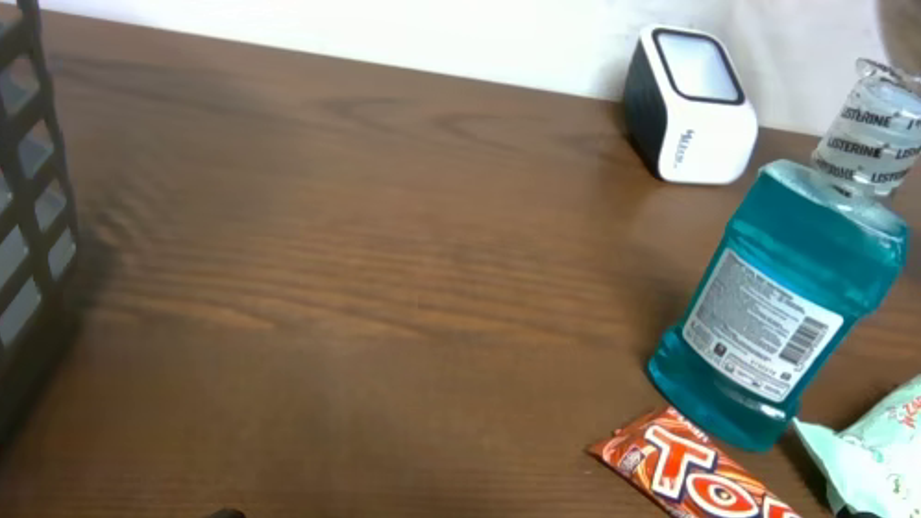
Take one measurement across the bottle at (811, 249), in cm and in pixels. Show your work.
True span: about 6.7 cm
Opposite edges: (741, 205), (885, 295)
Span in pixels = sqrt((885 - 741)^2 + (295 - 205)^2) = 170 px
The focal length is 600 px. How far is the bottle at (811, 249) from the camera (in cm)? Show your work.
Distance from the camera = focal length * true span / span in pixels = 600 * 6.7 / 170 = 23.6 cm
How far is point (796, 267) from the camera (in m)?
0.245
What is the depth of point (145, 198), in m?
0.344
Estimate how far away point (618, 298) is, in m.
0.375
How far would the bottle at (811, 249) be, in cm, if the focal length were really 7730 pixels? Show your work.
Distance from the camera = focal length * true span / span in pixels = 7730 * 6.7 / 170 = 304.7 cm
